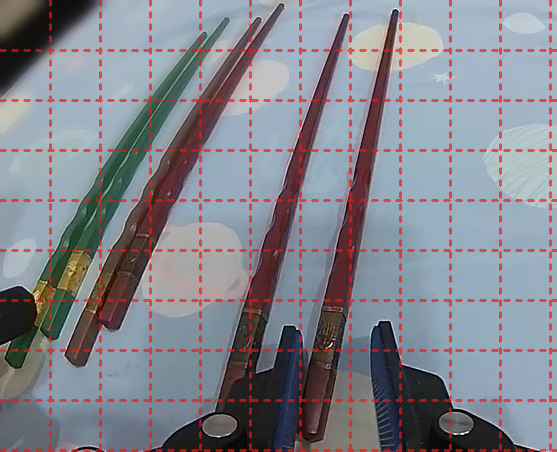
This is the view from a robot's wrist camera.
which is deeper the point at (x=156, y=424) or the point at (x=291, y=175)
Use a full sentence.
Of the point at (x=156, y=424) and the point at (x=291, y=175), the one with the larger depth is the point at (x=291, y=175).
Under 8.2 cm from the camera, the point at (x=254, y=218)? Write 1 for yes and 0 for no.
0
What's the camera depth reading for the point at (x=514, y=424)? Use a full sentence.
Looking through the camera, the point at (x=514, y=424) is about 9.8 cm away.
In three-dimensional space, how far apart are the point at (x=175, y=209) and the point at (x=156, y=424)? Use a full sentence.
The straight-line distance between the point at (x=175, y=209) and the point at (x=156, y=424) is 9.0 cm.
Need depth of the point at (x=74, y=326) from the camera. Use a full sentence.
Relative to the camera, the point at (x=74, y=326) sits at a depth of 16.2 cm.
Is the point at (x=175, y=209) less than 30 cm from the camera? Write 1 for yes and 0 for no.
1
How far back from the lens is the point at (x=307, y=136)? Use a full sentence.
The point at (x=307, y=136) lies at roughly 18.8 cm from the camera.
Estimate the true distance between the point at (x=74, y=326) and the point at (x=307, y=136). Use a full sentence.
Measured point to point, the point at (x=74, y=326) and the point at (x=307, y=136) are 12.5 cm apart.
